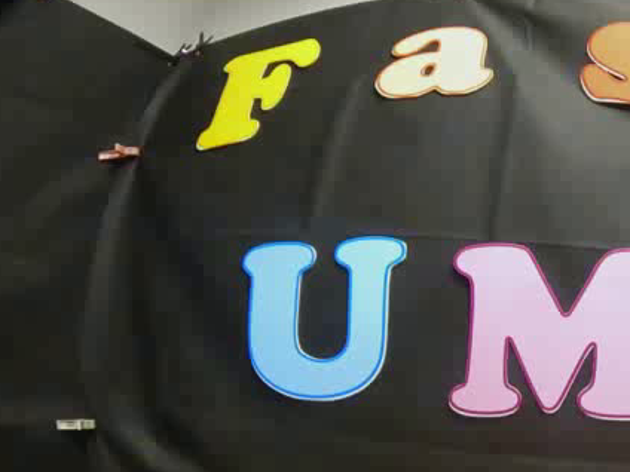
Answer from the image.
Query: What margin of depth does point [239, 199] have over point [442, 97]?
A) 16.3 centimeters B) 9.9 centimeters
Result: A
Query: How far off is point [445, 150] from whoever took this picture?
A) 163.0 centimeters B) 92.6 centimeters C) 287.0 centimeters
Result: B
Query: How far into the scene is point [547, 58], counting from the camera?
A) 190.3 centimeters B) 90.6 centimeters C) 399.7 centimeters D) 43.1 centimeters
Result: B
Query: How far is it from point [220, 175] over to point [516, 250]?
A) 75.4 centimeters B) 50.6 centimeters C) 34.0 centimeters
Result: A
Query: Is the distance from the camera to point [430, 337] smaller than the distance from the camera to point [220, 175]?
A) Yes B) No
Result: A
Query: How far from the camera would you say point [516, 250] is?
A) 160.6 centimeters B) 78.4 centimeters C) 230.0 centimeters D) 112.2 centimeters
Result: B
